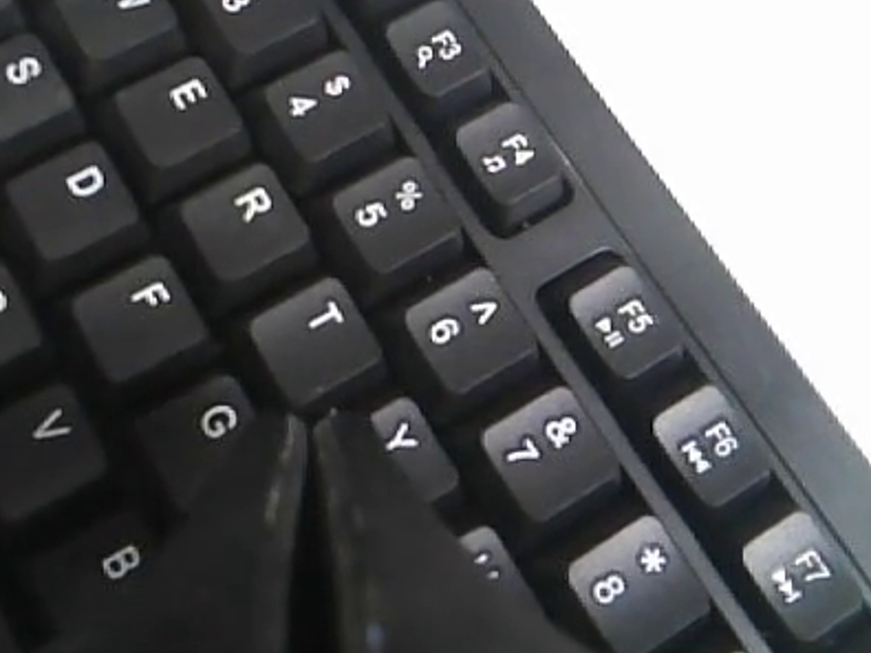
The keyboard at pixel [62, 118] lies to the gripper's left.
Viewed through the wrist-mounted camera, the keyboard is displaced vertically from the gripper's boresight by 3.7 cm up.
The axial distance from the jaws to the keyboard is 4.7 cm.
